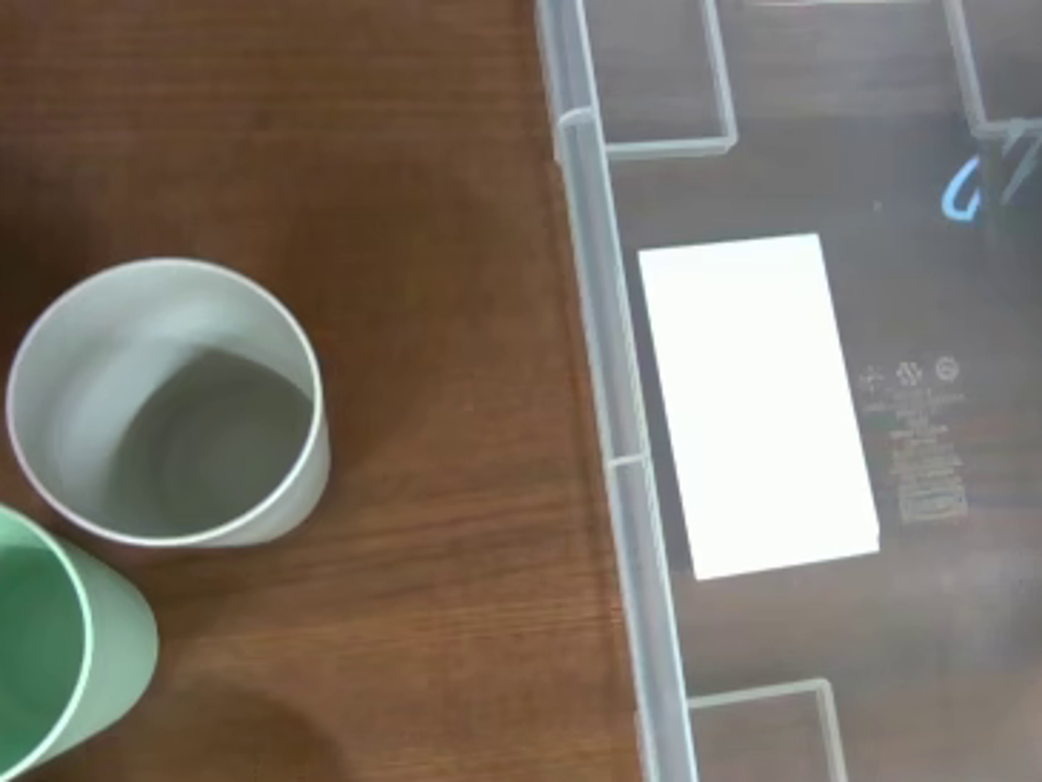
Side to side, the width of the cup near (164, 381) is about 9.5 centimetres.
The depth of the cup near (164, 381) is 29.7 centimetres.
